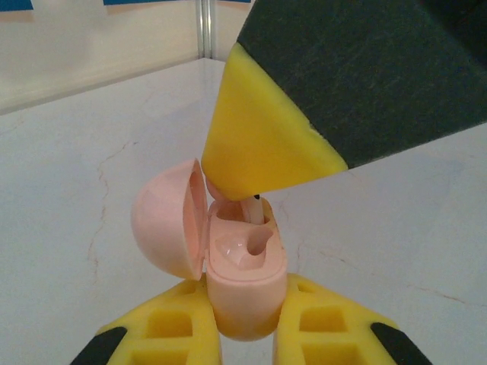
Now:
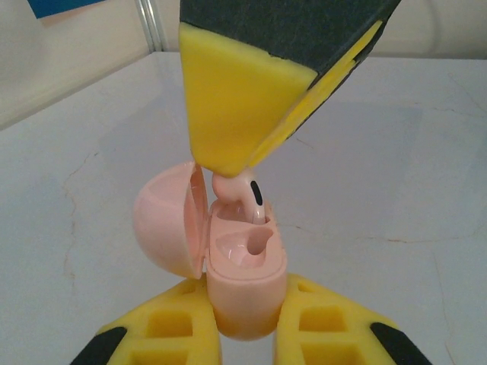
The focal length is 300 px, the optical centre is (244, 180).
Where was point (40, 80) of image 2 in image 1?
[92, 63]
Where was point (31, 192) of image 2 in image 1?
[66, 168]
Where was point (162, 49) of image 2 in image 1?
[211, 57]
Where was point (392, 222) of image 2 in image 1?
[447, 276]
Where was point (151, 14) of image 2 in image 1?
[208, 23]
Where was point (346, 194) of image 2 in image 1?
[396, 235]
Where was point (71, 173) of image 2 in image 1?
[108, 157]
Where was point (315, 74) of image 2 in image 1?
moved
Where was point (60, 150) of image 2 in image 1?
[100, 132]
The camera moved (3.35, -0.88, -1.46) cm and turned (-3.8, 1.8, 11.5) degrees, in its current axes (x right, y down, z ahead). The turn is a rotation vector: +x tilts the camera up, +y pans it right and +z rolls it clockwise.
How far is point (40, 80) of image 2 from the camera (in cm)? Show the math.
In image 1: (92, 63)
Lens distortion: small
With the camera's turn undone = (92, 63) rotated by (3.8, -1.8, -11.5) degrees = (53, 73)
Parallax in x = 53 − 40 = 13 px
Pixels from centre = 53 − 244 = -191 px
Depth = (focal length × move right − pixels from centre × move ahead) ÷ parallax = (300 × 3.35 − (-191) × (-1.46)) ÷ 13 = (1005 − 278.86) ÷ 13 = 726.14 ÷ 13 = 55.9 cm
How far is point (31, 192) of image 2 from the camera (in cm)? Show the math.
In image 1: (66, 168)
Lens distortion: small
With the camera's turn undone = (66, 168) rotated by (3.8, -1.8, -11.5) degrees = (52, 185)
Parallax in x = 52 − 31 = 21 px
Pixels from centre = 52 − 244 = -192 px
Depth = (focal length × move right − pixels from centre × move ahead) ÷ parallax = (300 × 3.35 − (-192) × (-1.46)) ÷ 21 = (1005 − 280.32) ÷ 21 = 724.68 ÷ 21 = 34.5 cm
